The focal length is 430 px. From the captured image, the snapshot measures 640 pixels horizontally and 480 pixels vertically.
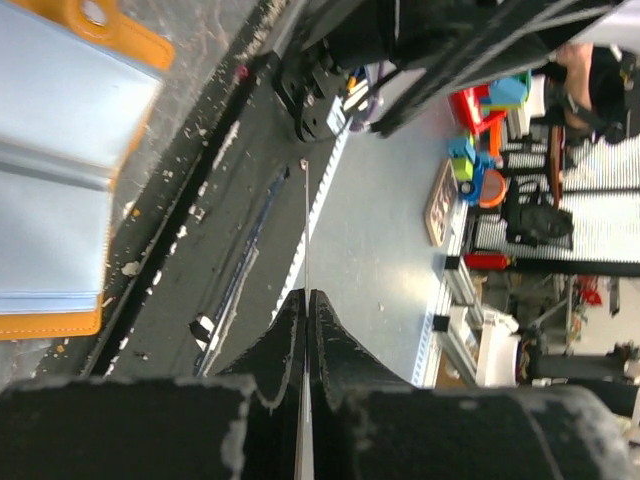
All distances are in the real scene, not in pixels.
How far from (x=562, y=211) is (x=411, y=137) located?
3.281 meters

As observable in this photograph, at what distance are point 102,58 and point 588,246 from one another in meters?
4.351

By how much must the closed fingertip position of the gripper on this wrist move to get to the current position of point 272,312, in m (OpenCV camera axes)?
(-0.033, 0.039, 0.196)

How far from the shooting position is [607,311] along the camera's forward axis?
4.063 m

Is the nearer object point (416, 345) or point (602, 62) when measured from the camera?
point (416, 345)

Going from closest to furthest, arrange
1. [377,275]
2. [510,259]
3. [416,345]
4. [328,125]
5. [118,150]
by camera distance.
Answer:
[118,150]
[328,125]
[377,275]
[416,345]
[510,259]

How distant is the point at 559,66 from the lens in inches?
53.69

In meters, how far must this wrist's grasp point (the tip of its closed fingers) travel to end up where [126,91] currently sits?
0.125

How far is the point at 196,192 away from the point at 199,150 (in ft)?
0.130

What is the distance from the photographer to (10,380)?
0.191m

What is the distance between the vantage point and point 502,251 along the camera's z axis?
13.364ft

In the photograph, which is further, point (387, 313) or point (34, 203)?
point (387, 313)

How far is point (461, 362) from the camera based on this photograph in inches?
31.36

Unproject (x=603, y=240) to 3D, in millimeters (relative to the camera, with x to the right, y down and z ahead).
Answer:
(2423, 5, 3714)

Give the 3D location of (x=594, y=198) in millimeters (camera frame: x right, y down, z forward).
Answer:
(2312, -350, 3661)

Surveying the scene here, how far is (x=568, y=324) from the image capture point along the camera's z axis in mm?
4284

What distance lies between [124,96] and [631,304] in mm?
4836

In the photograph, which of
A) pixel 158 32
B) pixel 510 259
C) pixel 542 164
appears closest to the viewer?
pixel 158 32

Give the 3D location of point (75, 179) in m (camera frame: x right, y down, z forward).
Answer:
(-0.117, -0.029, 0.204)

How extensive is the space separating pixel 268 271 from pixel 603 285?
15.409 feet

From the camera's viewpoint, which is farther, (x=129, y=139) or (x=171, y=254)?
(x=171, y=254)

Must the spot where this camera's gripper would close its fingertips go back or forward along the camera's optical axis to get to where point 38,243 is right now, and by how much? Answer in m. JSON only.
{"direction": "forward", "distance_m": 0.041}

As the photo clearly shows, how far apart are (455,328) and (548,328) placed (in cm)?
434.5

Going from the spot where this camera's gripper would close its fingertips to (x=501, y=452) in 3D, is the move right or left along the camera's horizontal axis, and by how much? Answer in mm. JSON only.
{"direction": "right", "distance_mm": 17}

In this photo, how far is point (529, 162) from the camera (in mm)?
3275

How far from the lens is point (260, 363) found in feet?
0.267

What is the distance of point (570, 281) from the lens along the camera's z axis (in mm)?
4277
